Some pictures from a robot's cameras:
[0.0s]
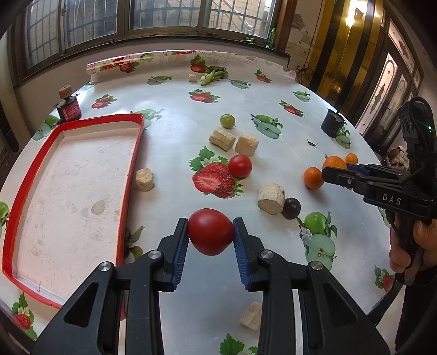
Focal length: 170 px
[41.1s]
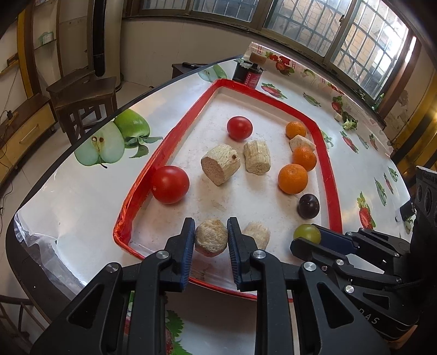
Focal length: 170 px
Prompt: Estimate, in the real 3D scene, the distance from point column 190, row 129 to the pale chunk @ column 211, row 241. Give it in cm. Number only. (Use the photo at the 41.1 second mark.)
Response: 14.5

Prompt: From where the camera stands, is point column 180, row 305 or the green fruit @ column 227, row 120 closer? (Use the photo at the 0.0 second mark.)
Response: point column 180, row 305

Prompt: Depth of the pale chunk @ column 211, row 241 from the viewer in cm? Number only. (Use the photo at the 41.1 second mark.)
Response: 10.8

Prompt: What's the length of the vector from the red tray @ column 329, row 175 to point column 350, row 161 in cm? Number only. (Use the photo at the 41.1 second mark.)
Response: 19.0

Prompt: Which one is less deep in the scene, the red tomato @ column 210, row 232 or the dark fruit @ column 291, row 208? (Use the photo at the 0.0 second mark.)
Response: red tomato

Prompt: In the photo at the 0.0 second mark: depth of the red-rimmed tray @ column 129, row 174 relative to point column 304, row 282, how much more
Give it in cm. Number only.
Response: 11.8

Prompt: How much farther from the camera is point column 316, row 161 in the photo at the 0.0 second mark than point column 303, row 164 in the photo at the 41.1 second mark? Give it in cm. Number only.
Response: 8.9

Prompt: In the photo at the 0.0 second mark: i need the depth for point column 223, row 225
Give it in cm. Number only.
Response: 10.8

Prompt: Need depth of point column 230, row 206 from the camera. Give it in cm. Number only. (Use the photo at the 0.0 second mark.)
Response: 20.4

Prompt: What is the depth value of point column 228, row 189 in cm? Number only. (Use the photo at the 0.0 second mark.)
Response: 22.0

